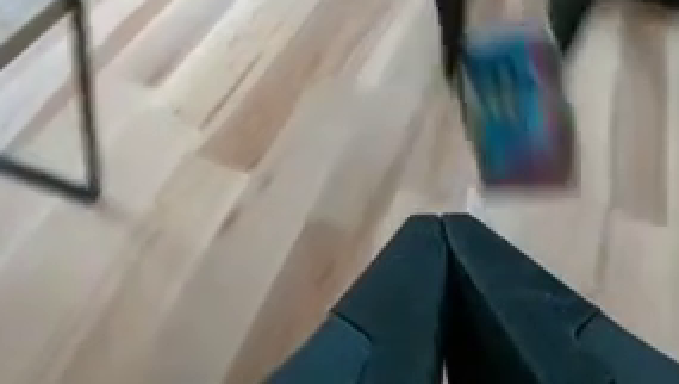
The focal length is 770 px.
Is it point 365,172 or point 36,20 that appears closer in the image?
point 36,20

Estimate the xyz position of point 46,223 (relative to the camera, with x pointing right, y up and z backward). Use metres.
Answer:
(-0.164, -0.016, -0.444)

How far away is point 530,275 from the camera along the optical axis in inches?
3.31

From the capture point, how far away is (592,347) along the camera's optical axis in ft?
0.222

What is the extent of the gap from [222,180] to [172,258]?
66 mm

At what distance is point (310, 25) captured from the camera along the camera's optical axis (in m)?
0.613

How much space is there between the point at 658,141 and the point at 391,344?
1.824 ft

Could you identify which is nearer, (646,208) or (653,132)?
(646,208)

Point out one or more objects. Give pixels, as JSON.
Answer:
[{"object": "tin", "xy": [515, 113]}]

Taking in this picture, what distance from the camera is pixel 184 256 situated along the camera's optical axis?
1.447 feet

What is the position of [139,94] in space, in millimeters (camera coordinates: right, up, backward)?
(-135, 67, -528)

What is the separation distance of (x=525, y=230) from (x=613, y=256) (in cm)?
5.7

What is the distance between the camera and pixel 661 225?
50.8cm

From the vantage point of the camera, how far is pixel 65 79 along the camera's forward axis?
527 millimetres

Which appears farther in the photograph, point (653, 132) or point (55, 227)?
point (653, 132)

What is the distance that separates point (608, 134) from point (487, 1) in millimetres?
184

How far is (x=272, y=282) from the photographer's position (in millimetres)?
436

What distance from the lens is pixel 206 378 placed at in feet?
1.288
